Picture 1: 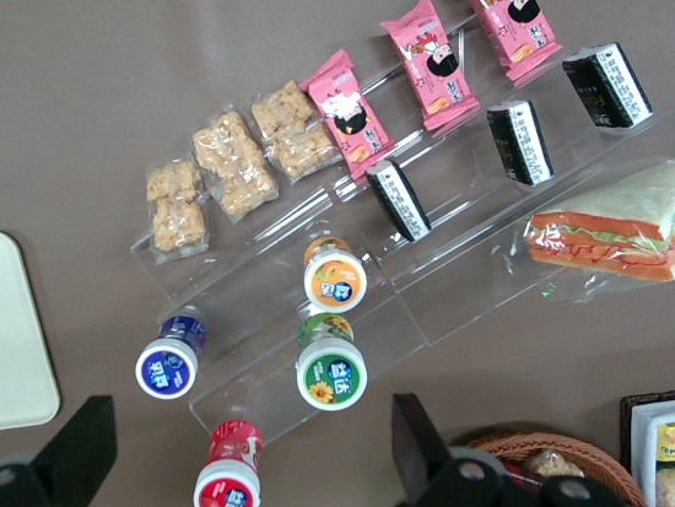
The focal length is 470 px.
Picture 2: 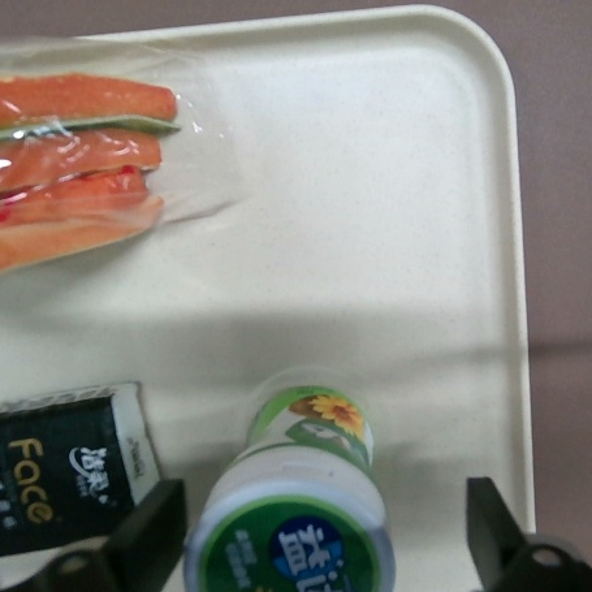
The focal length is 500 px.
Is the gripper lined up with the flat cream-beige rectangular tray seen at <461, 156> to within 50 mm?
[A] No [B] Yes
[A] No
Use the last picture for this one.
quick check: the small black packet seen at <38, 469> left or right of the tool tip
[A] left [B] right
[A] left
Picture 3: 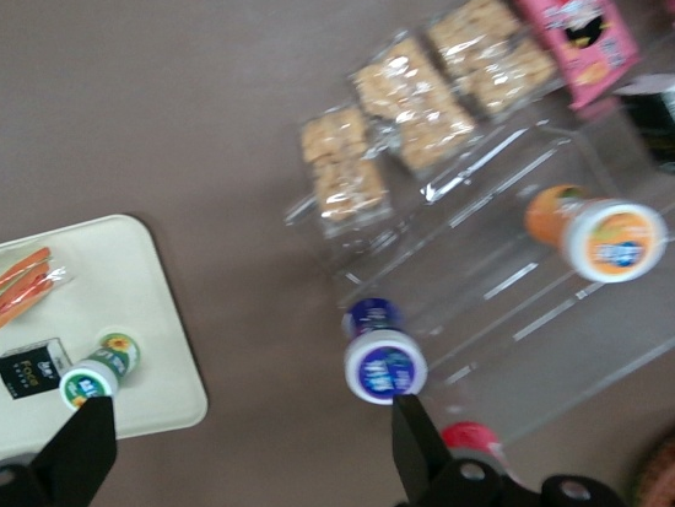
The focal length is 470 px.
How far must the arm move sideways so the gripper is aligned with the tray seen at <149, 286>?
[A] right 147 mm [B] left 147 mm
[B] left 147 mm
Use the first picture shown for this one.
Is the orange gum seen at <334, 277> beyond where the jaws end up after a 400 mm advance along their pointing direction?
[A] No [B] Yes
[A] No
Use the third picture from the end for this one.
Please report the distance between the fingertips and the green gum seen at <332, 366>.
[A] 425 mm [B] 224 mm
[B] 224 mm
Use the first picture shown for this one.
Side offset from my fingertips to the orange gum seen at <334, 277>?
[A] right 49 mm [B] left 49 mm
[A] right 49 mm
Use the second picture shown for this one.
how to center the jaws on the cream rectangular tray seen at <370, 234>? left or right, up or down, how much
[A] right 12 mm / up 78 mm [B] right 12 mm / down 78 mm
[A] right 12 mm / up 78 mm
